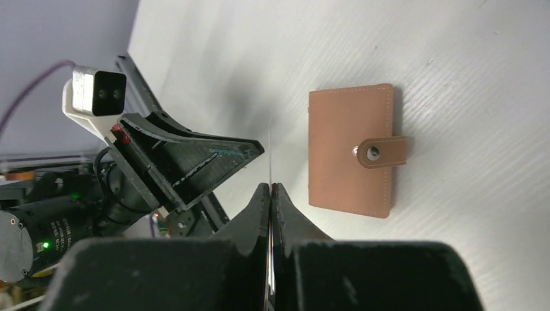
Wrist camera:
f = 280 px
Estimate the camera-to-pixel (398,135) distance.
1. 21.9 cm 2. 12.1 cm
1
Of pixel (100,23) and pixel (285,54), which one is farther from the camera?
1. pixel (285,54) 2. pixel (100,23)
2
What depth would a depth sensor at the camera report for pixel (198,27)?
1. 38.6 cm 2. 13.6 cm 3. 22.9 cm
1
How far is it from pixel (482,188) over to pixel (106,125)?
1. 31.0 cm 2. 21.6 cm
1
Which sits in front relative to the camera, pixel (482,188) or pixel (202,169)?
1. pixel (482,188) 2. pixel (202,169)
1
